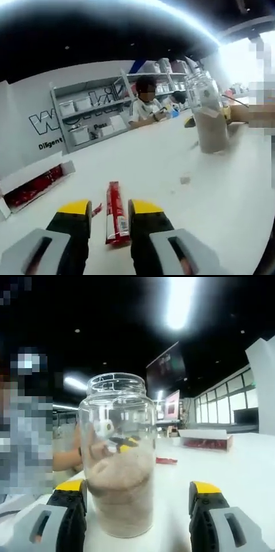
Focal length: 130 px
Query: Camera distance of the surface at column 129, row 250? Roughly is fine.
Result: Somewhere near 0.1 m.
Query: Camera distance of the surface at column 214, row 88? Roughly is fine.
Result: Somewhere near 0.2 m.
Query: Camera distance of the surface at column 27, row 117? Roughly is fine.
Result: Somewhere near 1.9 m.
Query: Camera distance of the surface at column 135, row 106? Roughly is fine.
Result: Somewhere near 1.5 m.
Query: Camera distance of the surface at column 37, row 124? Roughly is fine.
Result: Somewhere near 2.1 m.
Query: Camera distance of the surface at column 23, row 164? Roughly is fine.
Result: Somewhere near 1.8 m.
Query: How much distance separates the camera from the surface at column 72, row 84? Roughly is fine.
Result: That's 2.0 m.
